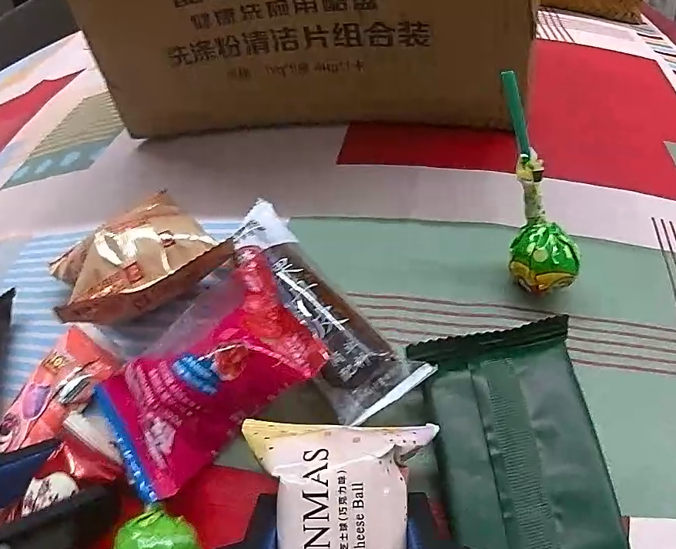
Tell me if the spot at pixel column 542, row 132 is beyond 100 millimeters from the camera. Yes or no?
yes
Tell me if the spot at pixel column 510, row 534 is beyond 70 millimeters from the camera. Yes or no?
yes
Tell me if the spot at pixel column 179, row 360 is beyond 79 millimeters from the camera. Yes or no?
yes
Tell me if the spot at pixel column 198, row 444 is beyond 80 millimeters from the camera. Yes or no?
yes
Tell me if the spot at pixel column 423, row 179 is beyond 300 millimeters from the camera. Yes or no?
no
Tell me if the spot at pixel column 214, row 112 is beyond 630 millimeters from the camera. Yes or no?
no
